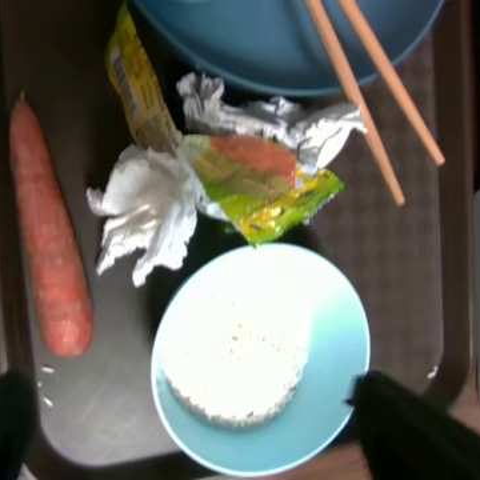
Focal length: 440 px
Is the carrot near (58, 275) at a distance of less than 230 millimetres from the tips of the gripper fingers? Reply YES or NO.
YES
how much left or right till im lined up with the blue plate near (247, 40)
Right 32 millimetres
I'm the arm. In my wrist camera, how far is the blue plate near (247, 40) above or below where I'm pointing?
Up 66 millimetres
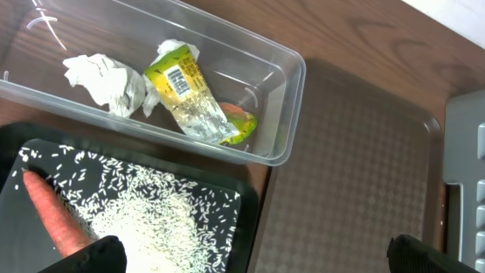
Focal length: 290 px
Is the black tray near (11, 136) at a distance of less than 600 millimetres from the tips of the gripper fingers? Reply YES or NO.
YES
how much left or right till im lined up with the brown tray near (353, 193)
Right 148 millimetres
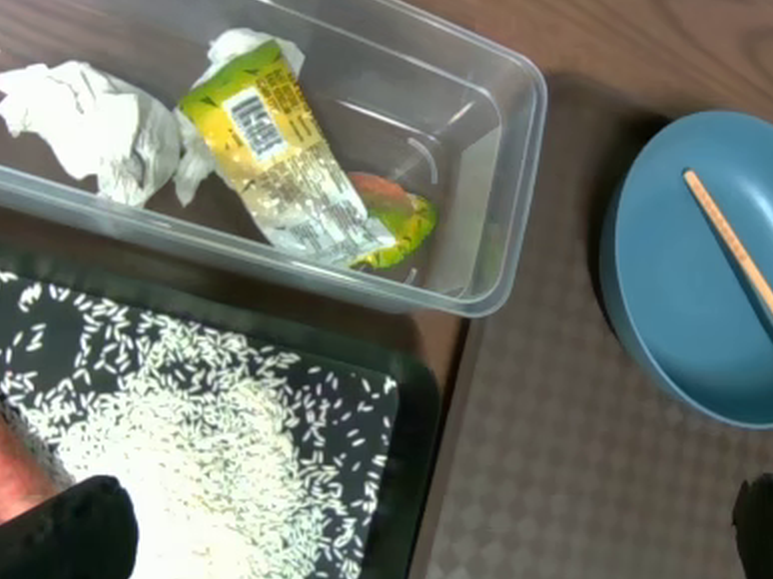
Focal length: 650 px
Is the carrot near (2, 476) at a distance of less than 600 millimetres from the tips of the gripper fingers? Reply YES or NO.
YES
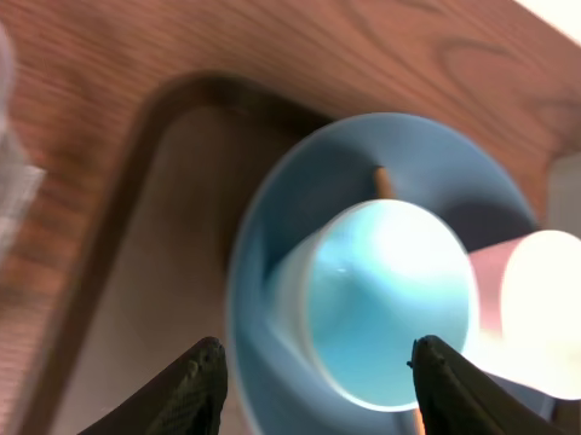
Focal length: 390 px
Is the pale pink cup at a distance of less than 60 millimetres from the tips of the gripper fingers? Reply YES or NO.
NO
